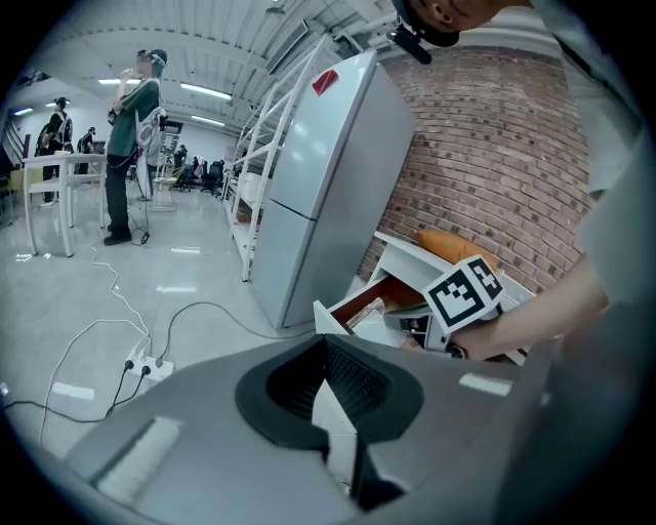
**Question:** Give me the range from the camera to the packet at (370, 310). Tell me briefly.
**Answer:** 31.4 centimeters, roughly.

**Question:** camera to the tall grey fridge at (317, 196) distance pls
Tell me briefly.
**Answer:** That's 56.7 centimeters.

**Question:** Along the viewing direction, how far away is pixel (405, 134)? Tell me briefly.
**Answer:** Maybe 69.1 centimeters.

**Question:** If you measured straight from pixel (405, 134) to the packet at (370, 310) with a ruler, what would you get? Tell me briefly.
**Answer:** Close to 98.5 centimeters.

